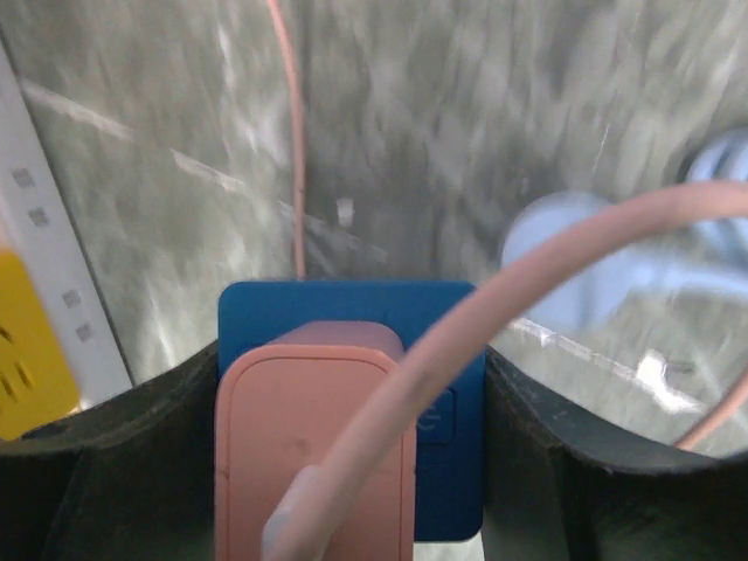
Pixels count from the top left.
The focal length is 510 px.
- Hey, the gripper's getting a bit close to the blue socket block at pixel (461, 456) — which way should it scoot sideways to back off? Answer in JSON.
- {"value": "left"}
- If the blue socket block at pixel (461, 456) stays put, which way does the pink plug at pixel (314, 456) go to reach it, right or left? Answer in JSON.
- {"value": "right"}
